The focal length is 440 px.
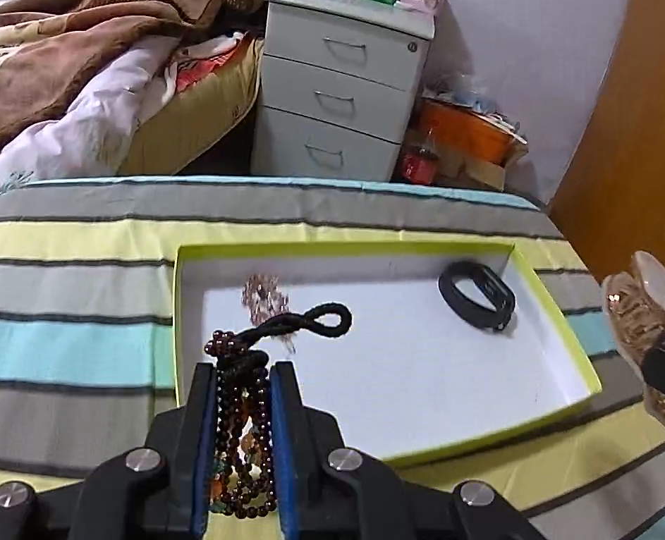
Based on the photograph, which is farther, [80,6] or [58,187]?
[80,6]

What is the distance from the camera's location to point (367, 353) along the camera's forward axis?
276 millimetres

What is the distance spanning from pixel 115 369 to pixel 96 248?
0.11 metres

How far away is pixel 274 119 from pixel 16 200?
85.5 cm

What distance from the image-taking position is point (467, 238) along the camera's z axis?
40.4 centimetres

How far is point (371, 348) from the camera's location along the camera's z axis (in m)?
0.28

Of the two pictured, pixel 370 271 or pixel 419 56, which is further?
pixel 419 56

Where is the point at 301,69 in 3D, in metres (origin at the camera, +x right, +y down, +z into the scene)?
(-0.059, -0.486, 0.975)

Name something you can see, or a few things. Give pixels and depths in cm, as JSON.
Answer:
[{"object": "table", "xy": [50, 341], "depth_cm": 22.0}]

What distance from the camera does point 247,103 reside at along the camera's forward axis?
39.76 inches

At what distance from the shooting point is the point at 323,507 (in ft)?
0.24

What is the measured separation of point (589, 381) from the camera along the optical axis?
0.891ft

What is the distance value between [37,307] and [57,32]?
2.886ft

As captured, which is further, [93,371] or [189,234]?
[189,234]

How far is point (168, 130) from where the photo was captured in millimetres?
762

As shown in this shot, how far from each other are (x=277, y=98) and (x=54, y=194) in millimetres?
818

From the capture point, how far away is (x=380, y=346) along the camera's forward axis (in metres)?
0.28

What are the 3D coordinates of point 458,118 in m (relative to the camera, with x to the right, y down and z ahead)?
(0.387, -0.436, 1.189)
